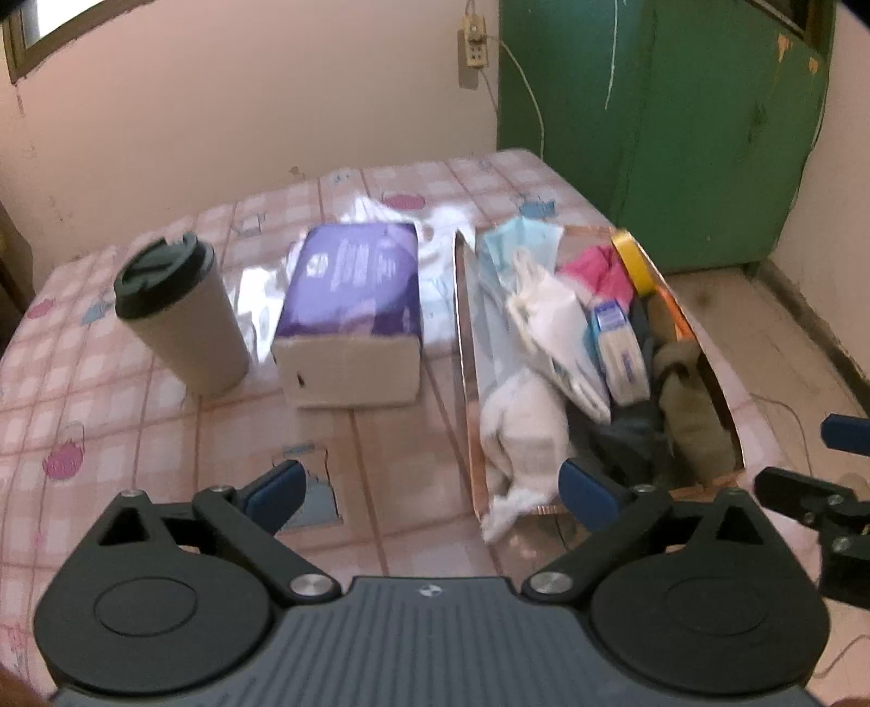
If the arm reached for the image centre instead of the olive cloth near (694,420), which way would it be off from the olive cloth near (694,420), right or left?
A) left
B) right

A

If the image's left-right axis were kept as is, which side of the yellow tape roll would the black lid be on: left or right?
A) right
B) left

B

